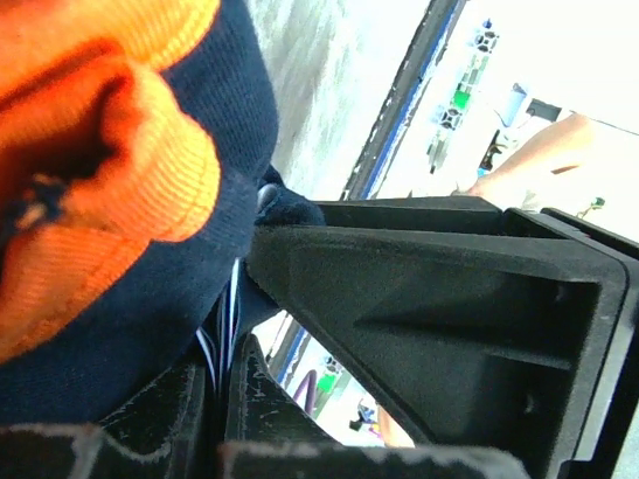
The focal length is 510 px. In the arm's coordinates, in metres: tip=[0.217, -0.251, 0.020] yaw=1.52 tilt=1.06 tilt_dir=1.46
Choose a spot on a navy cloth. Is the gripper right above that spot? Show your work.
Navy cloth: at (62, 384)
Where the gripper would land: (228, 342)
Error right in the image ≈ -0.047 m
Error up in the image ≈ 0.057 m (measured in the arm's xy plane; from this camera angle, the point appears below the landing spot)
Image right, in the arm's axes = (cos(yaw), sin(yaw)) = (cos(1.52), sin(1.52)) = (0.051, 0.999)
Image up, in the arm's axes = (-sin(yaw), cos(yaw)) = (-0.999, 0.051)
Move = error right * image right + error up * image up = -0.047 * (0.051, 0.999) + 0.057 * (-0.999, 0.051) = (-0.059, -0.044) m
Goal = tip + move = (0.217, -0.251) + (-0.059, -0.044) = (0.158, -0.295) m
Distance to move = sqrt((-0.059)^2 + (-0.044)^2) = 0.074 m
Lined up (within 0.02 m)? 0.074 >= 0.02, so no
